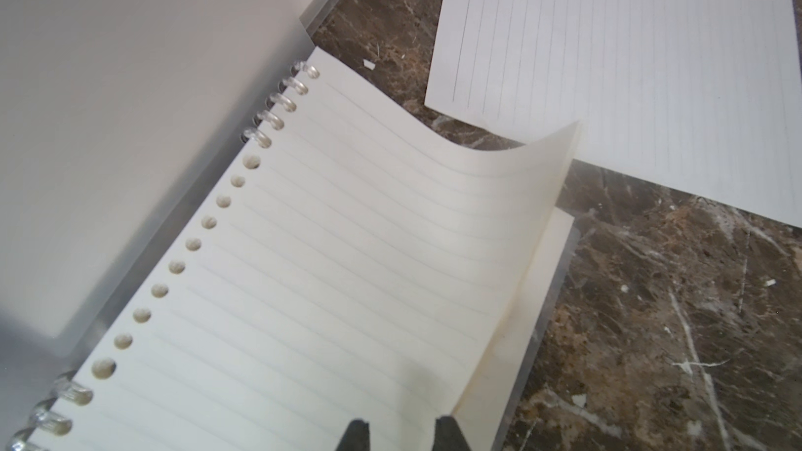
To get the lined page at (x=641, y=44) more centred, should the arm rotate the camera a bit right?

yes

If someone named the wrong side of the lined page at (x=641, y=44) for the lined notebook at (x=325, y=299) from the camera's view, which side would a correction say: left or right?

left

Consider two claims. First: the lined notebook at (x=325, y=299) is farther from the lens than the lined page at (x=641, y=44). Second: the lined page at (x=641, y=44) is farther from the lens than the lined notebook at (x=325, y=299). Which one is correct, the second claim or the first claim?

the second claim

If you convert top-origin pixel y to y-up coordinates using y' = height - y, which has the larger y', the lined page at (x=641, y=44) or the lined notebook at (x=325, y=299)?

the lined page

